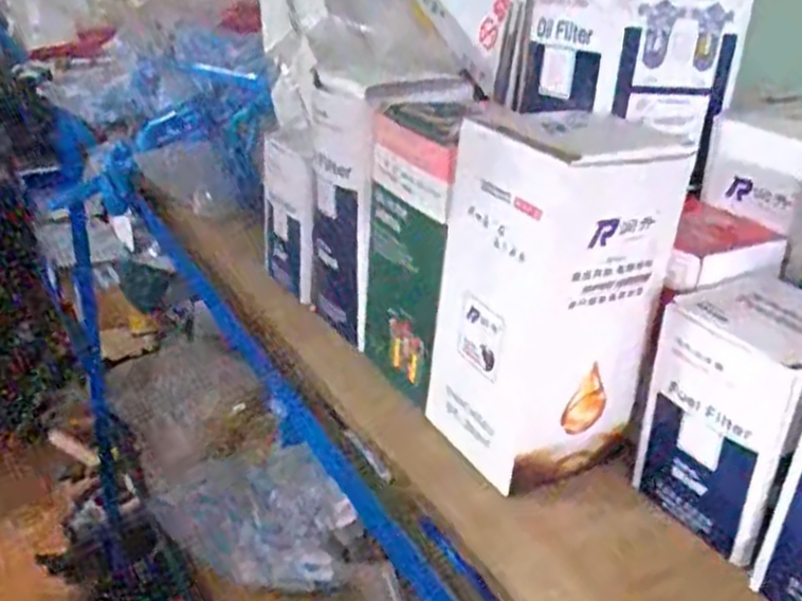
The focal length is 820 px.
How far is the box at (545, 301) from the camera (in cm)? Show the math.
Edges: (559, 113), (505, 496)
Actual span ≈ 24.2 cm
Span in pixels = √((559 − 505)² + (496 − 113)²) = 387 px
Depth = focal length × actual span / span in pixels = 820 × 24.2 / 387 = 51.3 cm
